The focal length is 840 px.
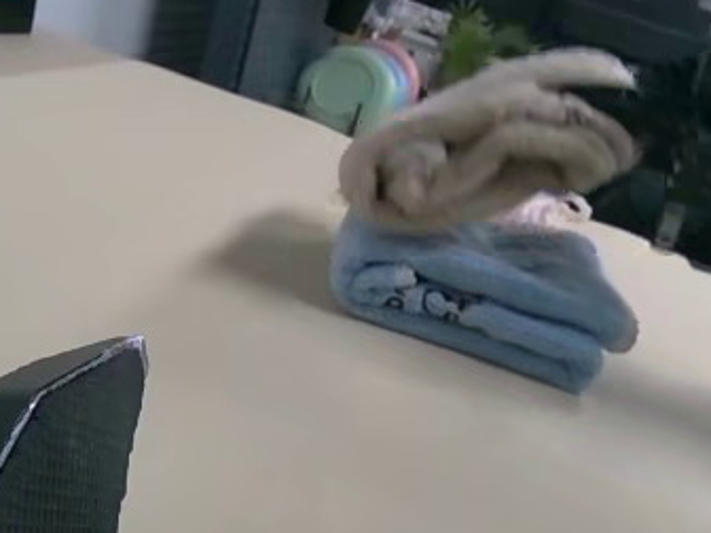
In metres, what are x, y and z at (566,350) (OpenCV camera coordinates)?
(0.098, 0.039, 0.387)

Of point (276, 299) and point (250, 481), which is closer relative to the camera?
point (250, 481)

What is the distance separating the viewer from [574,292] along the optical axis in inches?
15.75

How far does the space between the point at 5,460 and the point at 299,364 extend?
0.272m

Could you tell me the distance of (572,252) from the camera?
1.501 ft

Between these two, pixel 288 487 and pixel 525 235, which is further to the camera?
pixel 525 235

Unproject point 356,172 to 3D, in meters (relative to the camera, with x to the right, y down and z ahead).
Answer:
(0.001, -0.044, 0.397)

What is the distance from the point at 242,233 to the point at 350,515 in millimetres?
236

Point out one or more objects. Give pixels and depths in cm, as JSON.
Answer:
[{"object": "towel", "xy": [498, 142], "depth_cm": 37.6}]

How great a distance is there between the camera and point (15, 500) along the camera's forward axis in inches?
2.67

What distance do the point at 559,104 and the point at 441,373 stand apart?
132mm

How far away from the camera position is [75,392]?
0.082 meters

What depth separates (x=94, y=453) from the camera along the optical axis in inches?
3.38

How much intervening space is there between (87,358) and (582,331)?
0.339 metres

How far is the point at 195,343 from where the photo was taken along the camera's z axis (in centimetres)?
32.9

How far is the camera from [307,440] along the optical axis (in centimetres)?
28.5

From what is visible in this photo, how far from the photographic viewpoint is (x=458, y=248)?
40.1 centimetres
